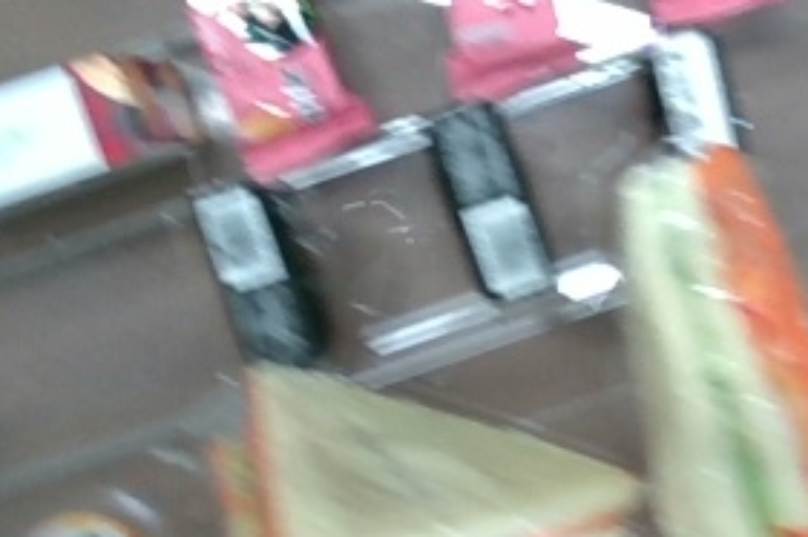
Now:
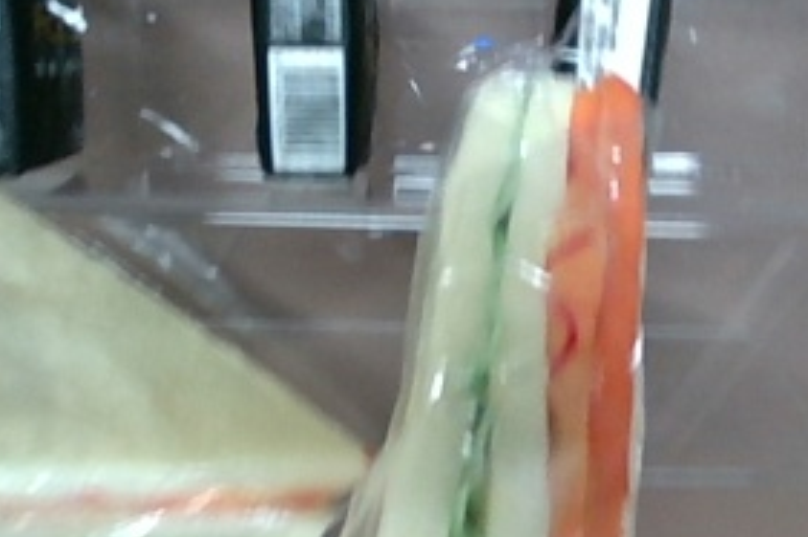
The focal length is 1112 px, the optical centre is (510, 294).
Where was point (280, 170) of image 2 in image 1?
[500, 293]
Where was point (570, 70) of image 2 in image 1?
[677, 150]
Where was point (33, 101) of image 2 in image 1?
[311, 309]
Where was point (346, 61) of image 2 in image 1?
[520, 202]
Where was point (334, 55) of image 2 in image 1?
[508, 202]
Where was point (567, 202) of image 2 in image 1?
[721, 238]
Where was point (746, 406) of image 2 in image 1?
out of view
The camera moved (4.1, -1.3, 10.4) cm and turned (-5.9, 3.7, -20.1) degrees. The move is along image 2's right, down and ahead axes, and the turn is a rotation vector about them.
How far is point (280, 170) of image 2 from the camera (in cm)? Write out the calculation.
Same point in image 1: (500, 293)
Lens distortion: small
Corrected for the turn = (500, 293) rotated by (5.9, -3.7, 20.1) degrees = (450, 164)
Shift in x = 450 - 280 = 170 px
Pixels from centre = 450 - 510 = -60 px
Depth = (focal length * move right - pixels from centre * move ahead) / shift = (1112 * 4.1 - (-60) * 10.4) / 170 = (4559.2 - (-624)) / 170 = 5183.2 / 170 = 30.5 cm
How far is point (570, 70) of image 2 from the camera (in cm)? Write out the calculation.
Same point in image 1: (677, 150)
Lens distortion: small
Corrected for the turn = (677, 150) rotated by (5.9, -3.7, 20.1) degrees = (667, 90)
Shift in x = 667 - 570 = 97 px
Pixels from centre = 667 - 510 = 157 px
Depth = (focal length * move right - pixels from centre * move ahead) / shift = (1112 * 4.1 - 157 * 10.4) / 97 = (4559.2 - 1632.8) / 97 = 2926.4 / 97 = 30.2 cm
